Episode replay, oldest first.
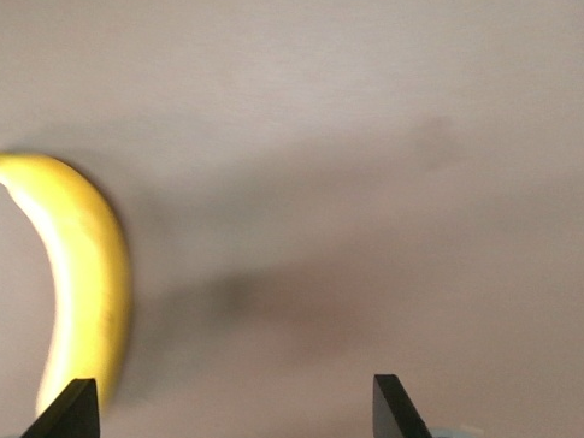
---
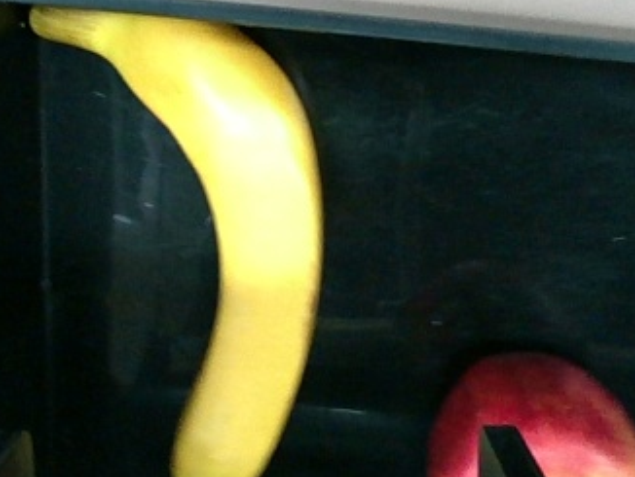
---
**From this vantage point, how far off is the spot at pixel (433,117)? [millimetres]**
253

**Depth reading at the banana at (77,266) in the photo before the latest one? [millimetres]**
262

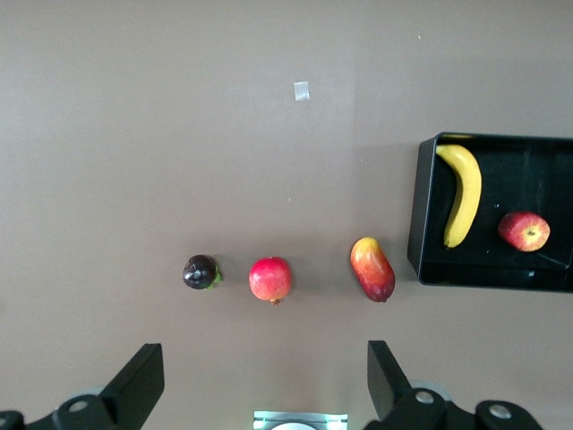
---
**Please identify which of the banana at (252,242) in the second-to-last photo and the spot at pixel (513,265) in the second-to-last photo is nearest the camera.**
banana at (252,242) in the second-to-last photo

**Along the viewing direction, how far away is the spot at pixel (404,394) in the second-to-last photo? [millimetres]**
300

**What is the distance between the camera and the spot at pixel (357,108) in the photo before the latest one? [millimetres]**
252

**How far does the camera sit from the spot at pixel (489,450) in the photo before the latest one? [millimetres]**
144

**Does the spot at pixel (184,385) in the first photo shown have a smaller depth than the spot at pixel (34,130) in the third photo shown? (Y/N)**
Y.

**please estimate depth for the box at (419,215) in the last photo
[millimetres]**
584

